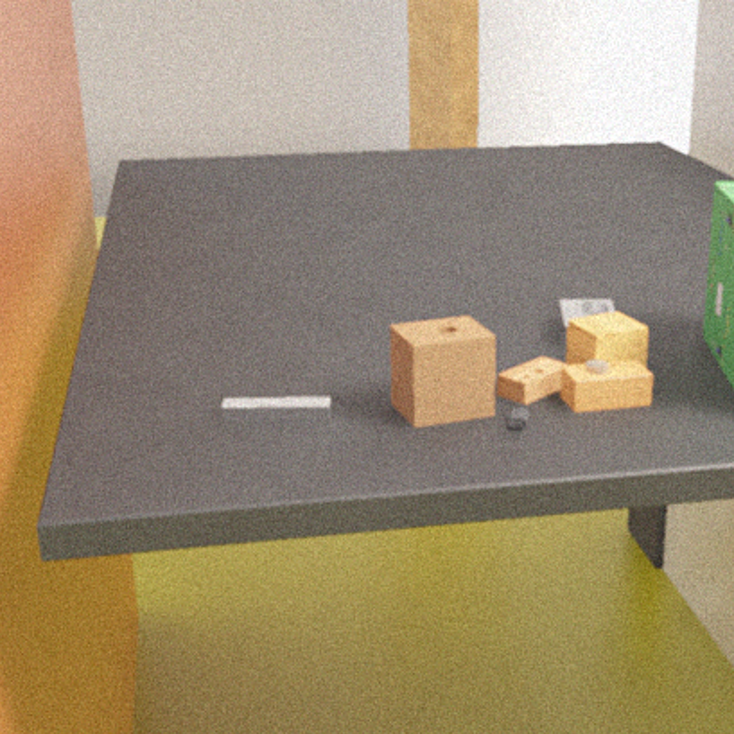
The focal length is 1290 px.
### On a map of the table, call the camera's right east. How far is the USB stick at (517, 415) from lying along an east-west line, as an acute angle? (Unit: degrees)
76 deg

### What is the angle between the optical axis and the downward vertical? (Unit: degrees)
70 deg

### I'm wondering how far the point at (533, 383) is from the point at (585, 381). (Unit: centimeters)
5 cm

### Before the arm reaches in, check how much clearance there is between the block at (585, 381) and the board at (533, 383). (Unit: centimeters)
1 cm

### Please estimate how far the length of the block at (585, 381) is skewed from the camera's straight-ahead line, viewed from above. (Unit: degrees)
80 deg

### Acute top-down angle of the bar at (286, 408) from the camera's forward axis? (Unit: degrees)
87 deg

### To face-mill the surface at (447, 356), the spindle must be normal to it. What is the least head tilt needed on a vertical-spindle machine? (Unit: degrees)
90 deg

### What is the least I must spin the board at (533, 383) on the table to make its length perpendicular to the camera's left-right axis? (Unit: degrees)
47 deg

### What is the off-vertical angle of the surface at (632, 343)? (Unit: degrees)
0 deg

